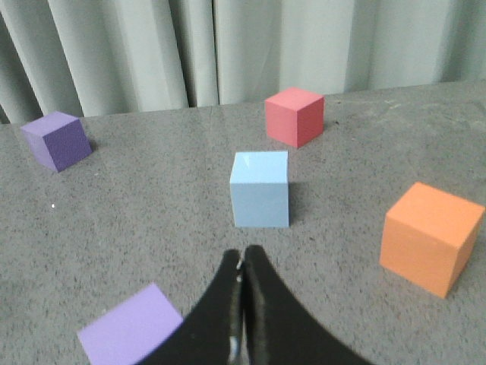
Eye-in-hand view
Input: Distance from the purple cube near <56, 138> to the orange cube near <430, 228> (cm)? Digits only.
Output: 47.7
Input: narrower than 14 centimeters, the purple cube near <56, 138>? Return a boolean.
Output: true
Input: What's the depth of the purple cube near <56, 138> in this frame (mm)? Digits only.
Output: 528
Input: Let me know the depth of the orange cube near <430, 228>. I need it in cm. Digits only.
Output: 30.4
